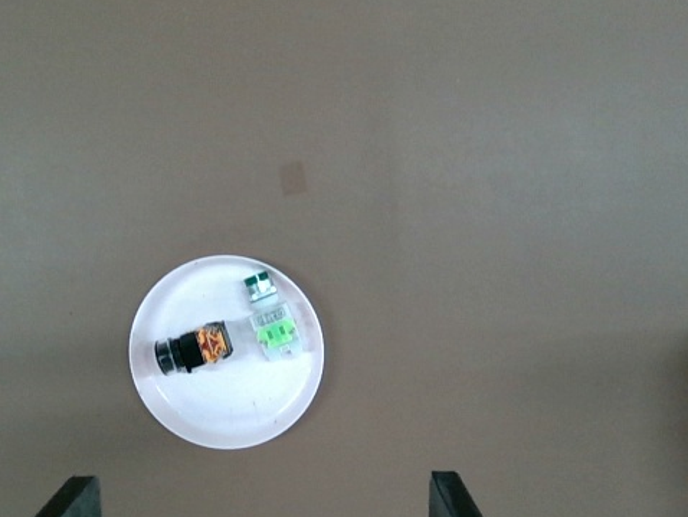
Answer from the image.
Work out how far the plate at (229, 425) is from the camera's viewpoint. 53.4cm
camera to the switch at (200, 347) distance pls 50.4cm
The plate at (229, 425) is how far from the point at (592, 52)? 49.6cm
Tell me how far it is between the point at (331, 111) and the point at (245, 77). 8.8cm
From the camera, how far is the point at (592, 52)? 54.5cm
